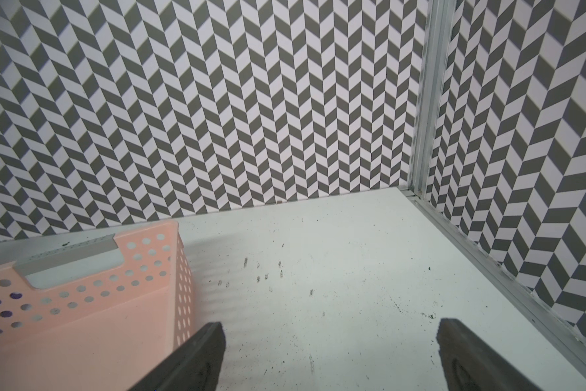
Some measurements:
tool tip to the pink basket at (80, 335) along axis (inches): 3.6
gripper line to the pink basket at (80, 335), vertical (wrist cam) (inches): 5.7 down
